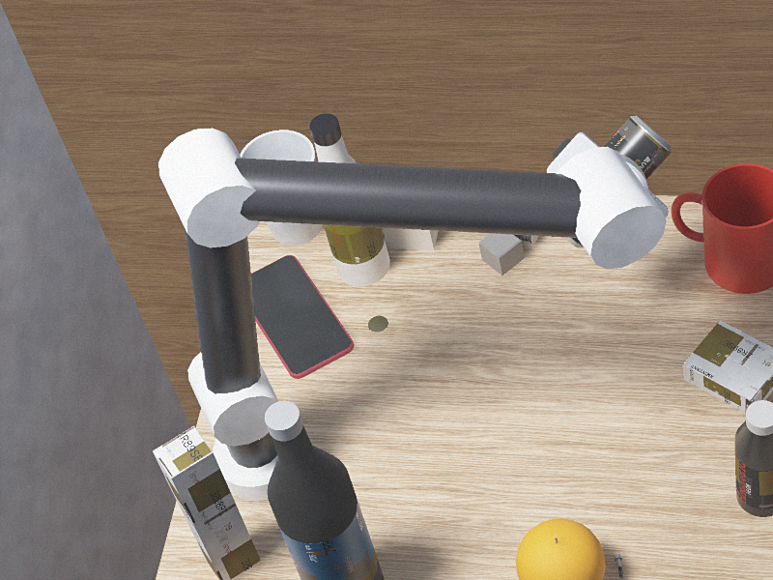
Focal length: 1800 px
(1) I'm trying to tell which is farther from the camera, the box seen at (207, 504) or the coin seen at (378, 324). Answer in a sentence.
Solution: That's the coin.
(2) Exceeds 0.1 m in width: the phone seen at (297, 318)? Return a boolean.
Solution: False
